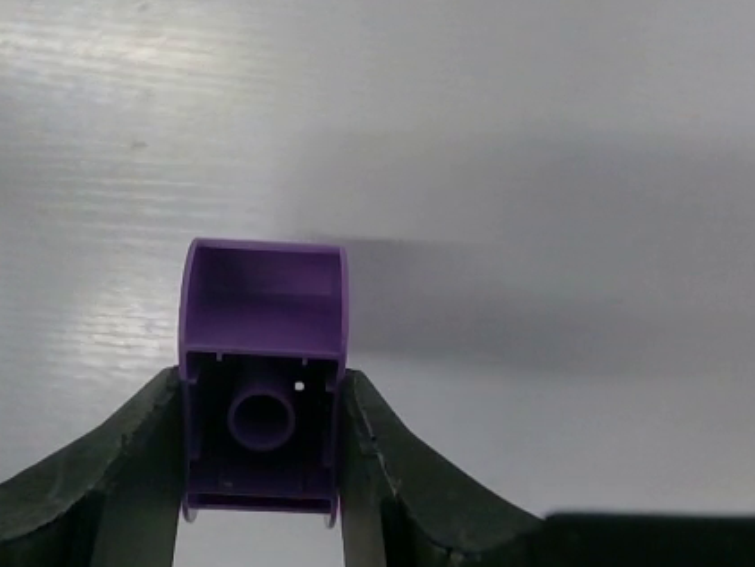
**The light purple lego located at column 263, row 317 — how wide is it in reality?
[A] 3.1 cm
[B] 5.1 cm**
A

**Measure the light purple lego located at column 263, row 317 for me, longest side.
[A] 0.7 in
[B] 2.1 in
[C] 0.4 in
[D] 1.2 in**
B

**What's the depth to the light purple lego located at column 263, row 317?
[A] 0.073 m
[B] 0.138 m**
B

